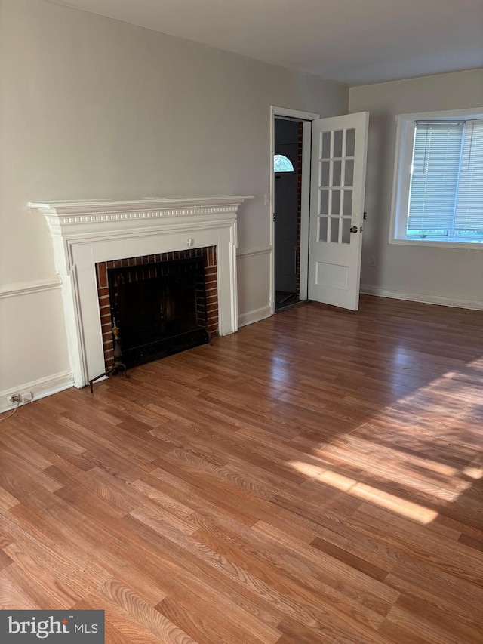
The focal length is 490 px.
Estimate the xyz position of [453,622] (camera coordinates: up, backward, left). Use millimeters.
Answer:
(-1009, -1630, -713)

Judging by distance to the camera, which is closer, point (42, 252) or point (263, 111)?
point (42, 252)

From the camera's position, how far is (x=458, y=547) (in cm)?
196

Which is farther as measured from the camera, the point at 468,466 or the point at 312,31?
the point at 312,31

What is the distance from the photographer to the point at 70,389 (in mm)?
3512

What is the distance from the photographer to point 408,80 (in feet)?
18.4

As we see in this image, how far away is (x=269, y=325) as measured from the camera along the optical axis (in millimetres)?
4980

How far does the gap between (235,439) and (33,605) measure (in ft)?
4.34

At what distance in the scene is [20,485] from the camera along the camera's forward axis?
94.7 inches

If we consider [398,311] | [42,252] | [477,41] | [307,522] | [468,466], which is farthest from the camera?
[398,311]

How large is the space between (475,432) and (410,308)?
2972mm

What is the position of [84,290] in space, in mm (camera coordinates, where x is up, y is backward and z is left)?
(222, -3400, 1102)

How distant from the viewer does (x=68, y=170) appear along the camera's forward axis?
3277 mm

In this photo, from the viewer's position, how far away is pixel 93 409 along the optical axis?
320cm

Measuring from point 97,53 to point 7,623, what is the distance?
10.9ft

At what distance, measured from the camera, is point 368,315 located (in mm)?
5324

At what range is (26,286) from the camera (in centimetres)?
317

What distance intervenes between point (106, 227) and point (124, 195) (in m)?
0.38

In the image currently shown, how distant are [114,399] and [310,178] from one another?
3659 millimetres

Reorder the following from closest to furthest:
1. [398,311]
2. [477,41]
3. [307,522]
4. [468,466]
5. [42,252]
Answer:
[307,522] → [468,466] → [42,252] → [477,41] → [398,311]

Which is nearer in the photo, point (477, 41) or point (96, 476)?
point (96, 476)

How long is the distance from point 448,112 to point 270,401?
13.7 ft

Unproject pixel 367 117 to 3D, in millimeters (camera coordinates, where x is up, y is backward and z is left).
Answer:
(2081, -4938, -1286)
